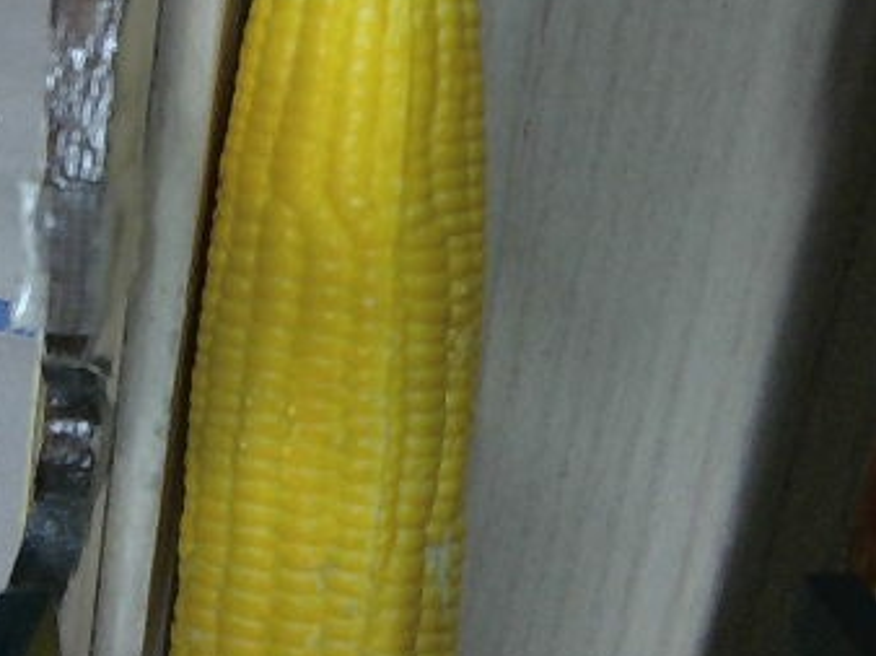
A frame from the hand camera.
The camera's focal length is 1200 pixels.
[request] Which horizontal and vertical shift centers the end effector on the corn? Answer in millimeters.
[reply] 10 mm left, 40 mm up
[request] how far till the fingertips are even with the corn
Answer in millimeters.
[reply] 5 mm
